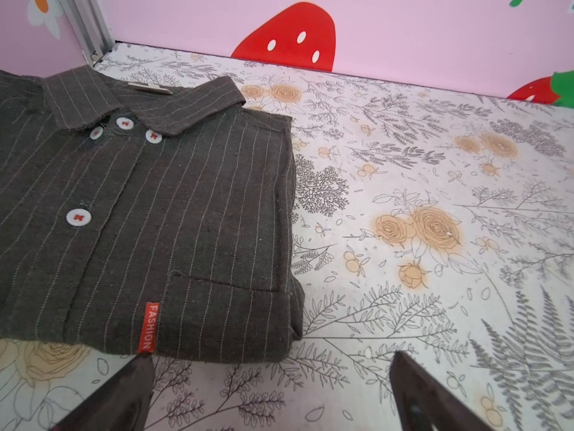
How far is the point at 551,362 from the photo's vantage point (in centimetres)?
15.5

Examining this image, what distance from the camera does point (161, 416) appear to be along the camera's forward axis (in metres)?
0.113

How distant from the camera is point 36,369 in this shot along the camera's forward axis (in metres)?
0.118

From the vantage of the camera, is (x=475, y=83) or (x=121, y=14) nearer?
(x=121, y=14)

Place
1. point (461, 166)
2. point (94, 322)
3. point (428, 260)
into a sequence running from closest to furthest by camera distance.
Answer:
point (94, 322) → point (428, 260) → point (461, 166)

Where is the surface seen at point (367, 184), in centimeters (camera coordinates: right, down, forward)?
(7.2, -2.6, 22.2)

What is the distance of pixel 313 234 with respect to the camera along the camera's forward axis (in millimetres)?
185

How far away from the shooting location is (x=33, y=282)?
0.116 meters

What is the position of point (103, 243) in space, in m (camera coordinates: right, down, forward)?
(-0.107, 0.015, 0.135)

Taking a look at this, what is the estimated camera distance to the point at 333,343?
14.4cm

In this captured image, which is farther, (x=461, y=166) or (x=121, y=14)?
(x=121, y=14)

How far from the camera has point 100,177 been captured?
6.26 inches

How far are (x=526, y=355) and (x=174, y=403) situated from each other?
0.211m

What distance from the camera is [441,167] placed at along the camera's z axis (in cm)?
24.8

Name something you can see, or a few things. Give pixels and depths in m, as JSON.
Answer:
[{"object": "shirt", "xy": [118, 223], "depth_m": 0.144}]

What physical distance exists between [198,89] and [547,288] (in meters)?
0.324

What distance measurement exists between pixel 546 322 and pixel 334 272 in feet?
0.476

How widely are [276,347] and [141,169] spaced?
0.146m
